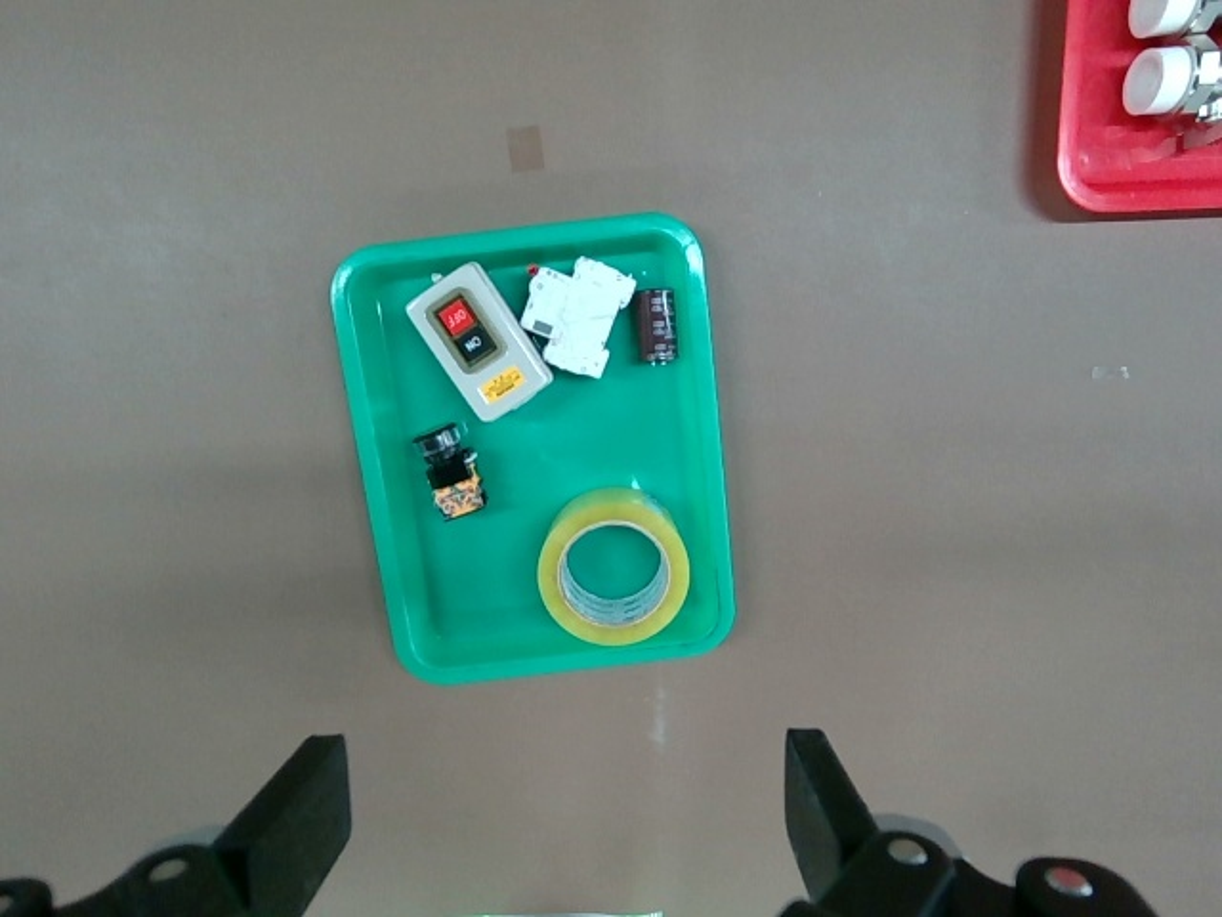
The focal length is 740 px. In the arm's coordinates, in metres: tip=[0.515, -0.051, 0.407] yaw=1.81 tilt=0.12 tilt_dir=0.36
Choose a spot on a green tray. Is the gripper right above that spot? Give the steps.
Green tray: pixel (631, 428)
Spot straight below the gripper: (595, 435)
Offset right in the image ≈ 0.027 m
Offset up in the image ≈ 0.005 m
Image right, in the arm's axes = (cos(yaw), sin(yaw)) = (cos(1.81), sin(1.81)) = (-0.237, 0.972)
Image up, in the arm's axes = (-sin(yaw), cos(yaw)) = (-0.972, -0.237)
Move = offset right · image right + offset up · image up = 0.027 · (-0.237, 0.972) + 0.005 · (-0.972, -0.237) = (-0.011, 0.025) m
New position = tip + move = (0.515, -0.051) + (-0.011, 0.025) = (0.504, -0.026) m
Distance to move = √((-0.011)² + 0.025²) = 0.027 m
Lined up (within 0.02 m)? 0.027 ≥ 0.02, so no
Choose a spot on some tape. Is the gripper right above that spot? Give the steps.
Tape: pixel (613, 621)
Spot straight below the gripper: (595, 435)
Offset right in the image ≈ 0.011 m
Offset up in the image ≈ -0.133 m
Image right, in the arm's axes = (cos(yaw), sin(yaw)) = (cos(1.81), sin(1.81)) = (-0.237, 0.972)
Image up, in the arm's axes = (-sin(yaw), cos(yaw)) = (-0.972, -0.237)
Move = offset right · image right + offset up · image up = 0.011 · (-0.237, 0.972) + (-0.133) · (-0.972, -0.237) = (0.127, 0.042) m
New position = tip + move = (0.515, -0.051) + (0.127, 0.042) = (0.642, -0.009) m
Distance to move = √(0.127² + 0.042²) = 0.134 m
Lined up (within 0.02 m)? 0.134 ≥ 0.02, so no
